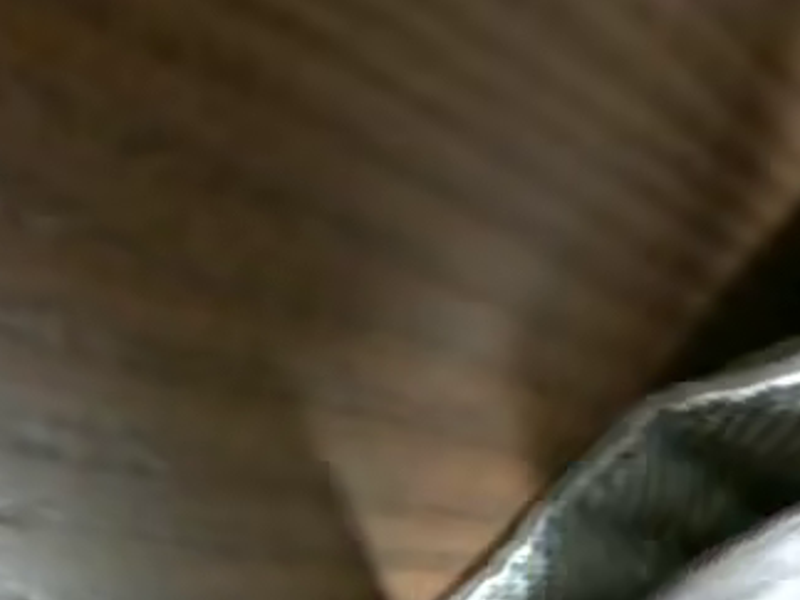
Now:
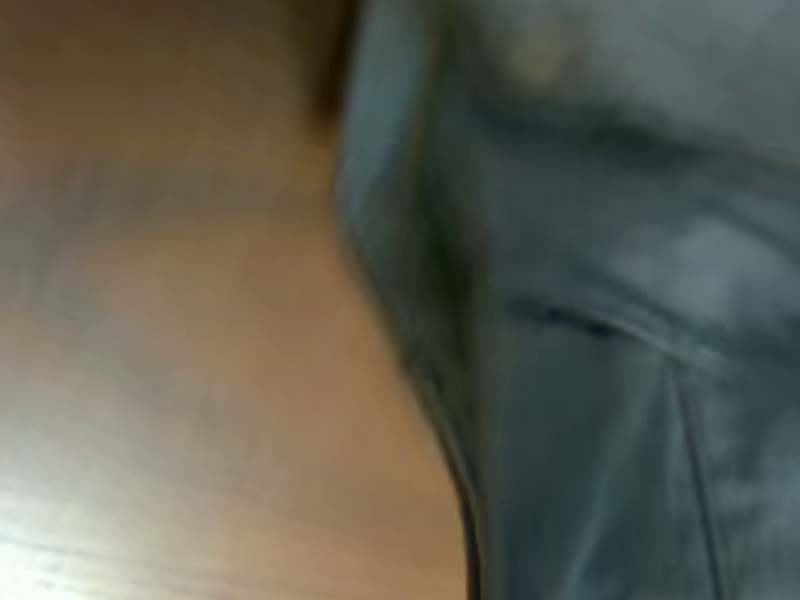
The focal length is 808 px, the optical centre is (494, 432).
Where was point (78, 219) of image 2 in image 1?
out of view
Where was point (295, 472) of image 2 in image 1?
out of view
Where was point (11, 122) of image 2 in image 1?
out of view
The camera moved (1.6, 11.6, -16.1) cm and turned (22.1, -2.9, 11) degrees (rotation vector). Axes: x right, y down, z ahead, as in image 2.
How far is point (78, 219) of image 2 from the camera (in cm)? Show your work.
In image 1: out of view, so can't triangulate
Depth by eye ≈ 18.8 cm
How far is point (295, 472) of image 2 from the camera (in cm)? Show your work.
In image 1: out of view, so can't triangulate
Depth by eye ≈ 23.1 cm
